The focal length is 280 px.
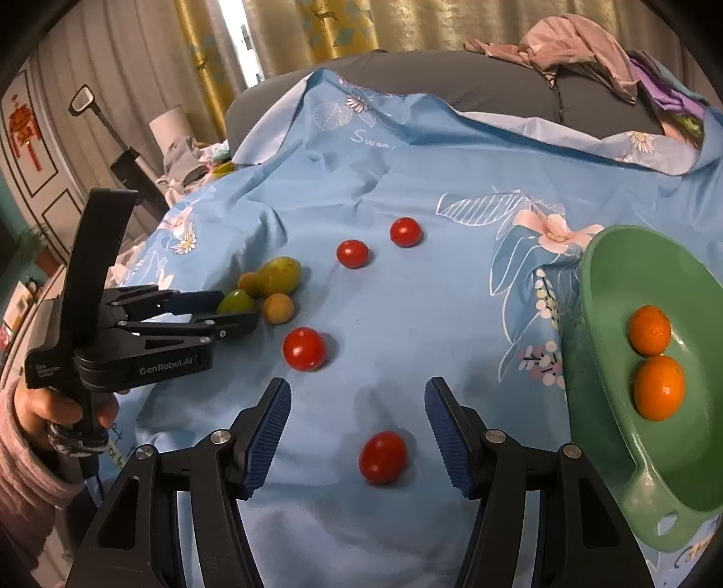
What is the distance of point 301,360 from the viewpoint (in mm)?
183

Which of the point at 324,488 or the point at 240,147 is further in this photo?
the point at 240,147

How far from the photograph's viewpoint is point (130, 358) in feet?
0.33

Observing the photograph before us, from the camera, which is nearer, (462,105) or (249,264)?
(249,264)

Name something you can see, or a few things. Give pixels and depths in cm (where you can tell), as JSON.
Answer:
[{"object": "red tomato", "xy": [382, 456], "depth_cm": 13.2}, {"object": "green mango", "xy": [236, 300], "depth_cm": 22.4}, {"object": "grey sofa", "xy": [407, 77], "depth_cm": 38.1}, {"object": "green bowl", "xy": [601, 290]}]

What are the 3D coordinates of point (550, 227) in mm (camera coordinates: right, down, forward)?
(188, -82, 219)

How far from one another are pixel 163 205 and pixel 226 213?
107.8 centimetres

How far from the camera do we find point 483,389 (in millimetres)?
160

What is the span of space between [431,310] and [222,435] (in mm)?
174

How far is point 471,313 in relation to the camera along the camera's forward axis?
0.20 m

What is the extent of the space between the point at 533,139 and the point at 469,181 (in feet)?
0.72

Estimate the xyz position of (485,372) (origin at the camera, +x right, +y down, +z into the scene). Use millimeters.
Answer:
(83, 41, 168)

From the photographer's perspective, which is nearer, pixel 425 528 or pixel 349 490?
pixel 425 528

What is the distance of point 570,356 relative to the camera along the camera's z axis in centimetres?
12.0

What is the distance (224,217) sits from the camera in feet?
1.21

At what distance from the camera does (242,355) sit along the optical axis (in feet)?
0.71

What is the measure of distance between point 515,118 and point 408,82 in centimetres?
20.6

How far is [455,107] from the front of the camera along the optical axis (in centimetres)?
38.6
